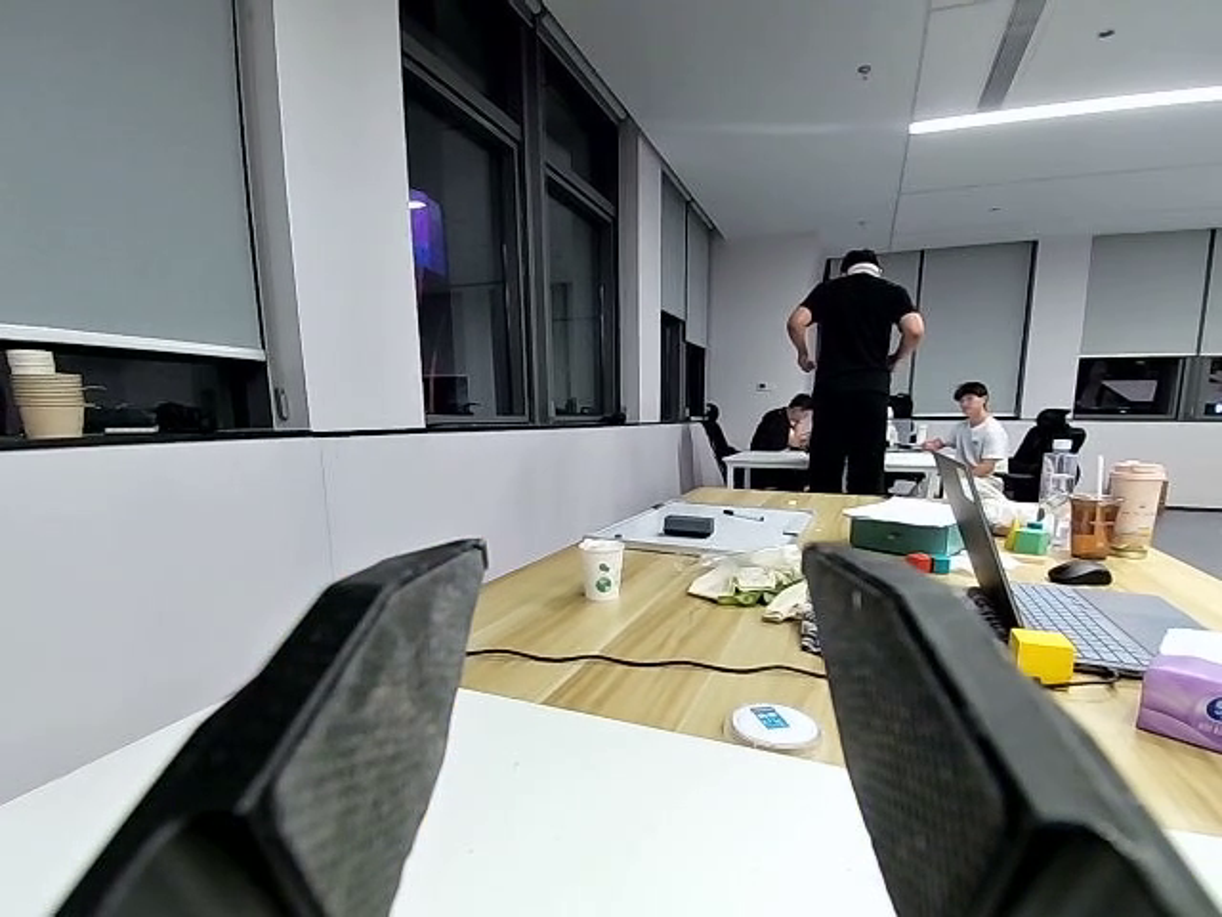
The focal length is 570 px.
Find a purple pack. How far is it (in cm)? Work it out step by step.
Pixel: (1180, 692)
Opposite edges: (1178, 739), (1192, 658)
Size in pixels = sqrt((1192 - 1178)^2 + (739 - 658)^2) = 82 px
Physical size: about 7.1 cm
Distance = focal length * physical size / size in pixels = 570 * 7.1 / 82 = 49.4 cm
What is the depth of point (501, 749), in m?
0.460
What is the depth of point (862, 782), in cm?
7.9
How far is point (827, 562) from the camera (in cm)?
8.7
